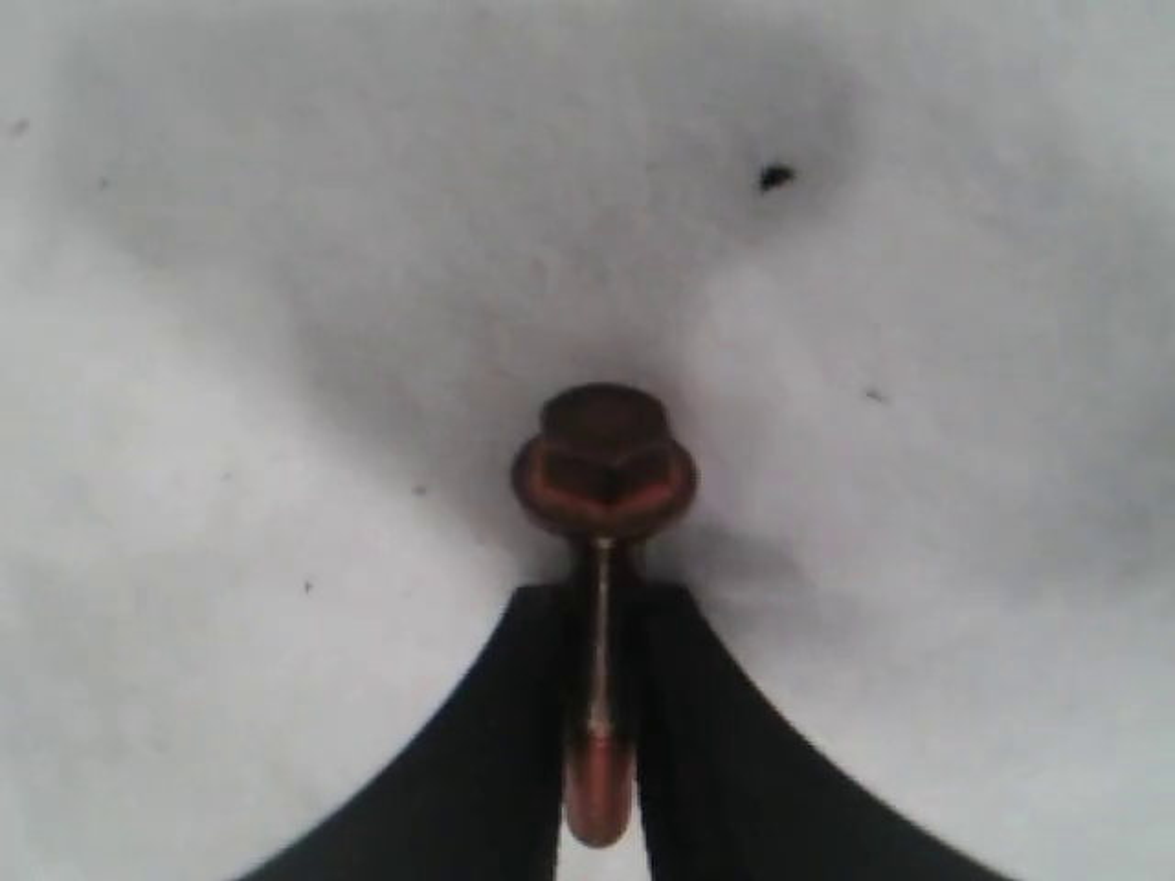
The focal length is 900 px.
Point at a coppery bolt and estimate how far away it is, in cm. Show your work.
Position in the image: (606, 472)
Edges: (604, 384), (604, 536)
Span in the image = 536 − 384 = 152 px
True span ≈ 1.8 cm
Depth = focal length × true span ÷ span in the image = 900 × 1.8 ÷ 152 = 10.7 cm
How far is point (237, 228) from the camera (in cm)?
11.2
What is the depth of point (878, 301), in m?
0.10
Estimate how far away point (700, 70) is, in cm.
9.2
